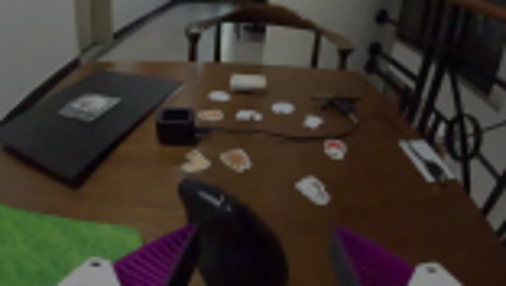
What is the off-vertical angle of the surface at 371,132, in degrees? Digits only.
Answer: 90
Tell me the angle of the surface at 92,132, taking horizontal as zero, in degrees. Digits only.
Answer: 2
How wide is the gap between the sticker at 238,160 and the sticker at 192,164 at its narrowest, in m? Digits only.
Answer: 0.014
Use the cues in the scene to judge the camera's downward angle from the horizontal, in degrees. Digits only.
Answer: 34
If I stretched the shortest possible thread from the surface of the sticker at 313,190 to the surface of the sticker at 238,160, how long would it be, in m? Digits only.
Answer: 0.060
